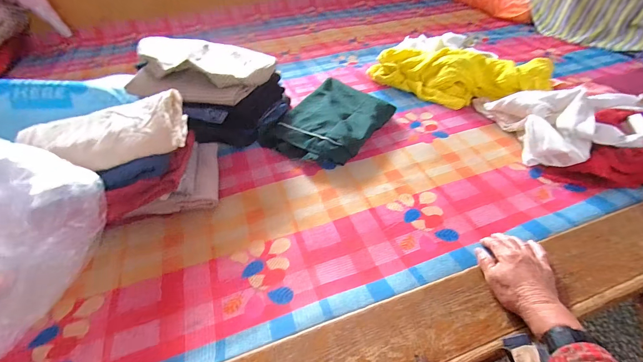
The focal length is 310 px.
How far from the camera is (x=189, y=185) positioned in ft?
2.146

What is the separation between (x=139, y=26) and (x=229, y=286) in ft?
5.174

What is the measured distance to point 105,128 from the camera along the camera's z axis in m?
0.631

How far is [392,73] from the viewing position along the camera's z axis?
3.351 ft

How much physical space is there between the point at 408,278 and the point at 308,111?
53.1cm

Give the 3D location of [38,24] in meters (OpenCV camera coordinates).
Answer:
(-1.279, -0.707, 1.403)

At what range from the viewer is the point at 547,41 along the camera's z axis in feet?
4.657

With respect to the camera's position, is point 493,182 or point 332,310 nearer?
point 332,310

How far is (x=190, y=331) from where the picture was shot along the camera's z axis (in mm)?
484

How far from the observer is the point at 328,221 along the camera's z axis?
62.9 centimetres

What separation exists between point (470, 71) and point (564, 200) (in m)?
0.493

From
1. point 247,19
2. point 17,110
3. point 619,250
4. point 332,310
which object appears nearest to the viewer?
point 332,310

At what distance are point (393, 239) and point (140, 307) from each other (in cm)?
45.6

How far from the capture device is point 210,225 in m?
0.638

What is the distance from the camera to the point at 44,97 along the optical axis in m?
0.778

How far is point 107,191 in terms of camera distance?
22.41 inches

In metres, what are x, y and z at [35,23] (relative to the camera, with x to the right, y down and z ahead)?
(-1.282, -0.707, 1.393)

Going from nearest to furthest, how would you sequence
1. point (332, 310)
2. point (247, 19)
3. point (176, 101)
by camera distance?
point (332, 310) → point (176, 101) → point (247, 19)

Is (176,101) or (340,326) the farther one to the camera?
(176,101)

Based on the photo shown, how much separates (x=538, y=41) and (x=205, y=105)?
1.526 metres

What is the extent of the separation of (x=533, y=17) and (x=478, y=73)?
36.40 inches

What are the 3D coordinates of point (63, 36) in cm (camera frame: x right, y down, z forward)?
(-124.8, -69.6, 149.8)

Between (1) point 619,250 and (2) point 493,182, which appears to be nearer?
(1) point 619,250
